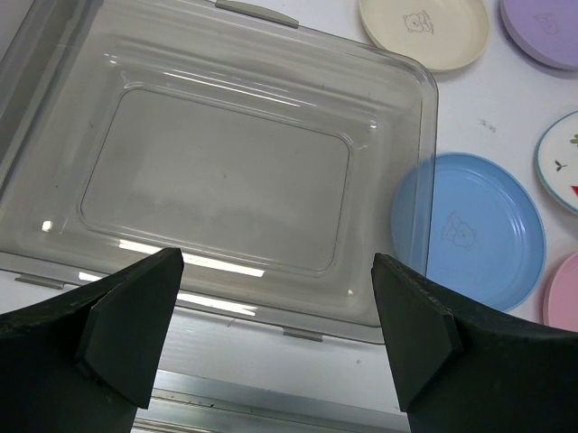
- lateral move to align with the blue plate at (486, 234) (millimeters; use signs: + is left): -251
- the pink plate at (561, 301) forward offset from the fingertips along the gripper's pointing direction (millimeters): 116
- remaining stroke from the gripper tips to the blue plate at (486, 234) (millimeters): 185
